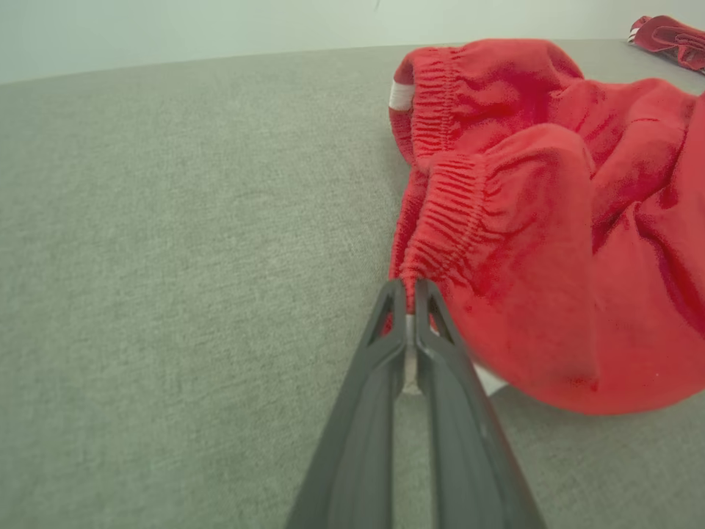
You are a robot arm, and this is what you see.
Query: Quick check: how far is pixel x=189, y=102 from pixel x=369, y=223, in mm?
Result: 172
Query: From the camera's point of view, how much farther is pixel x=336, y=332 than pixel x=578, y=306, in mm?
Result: 34
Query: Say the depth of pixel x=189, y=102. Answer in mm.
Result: 262
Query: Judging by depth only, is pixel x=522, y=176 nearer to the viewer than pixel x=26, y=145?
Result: Yep
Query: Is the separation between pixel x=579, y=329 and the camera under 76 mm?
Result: Nope
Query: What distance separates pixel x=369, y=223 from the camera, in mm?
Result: 179
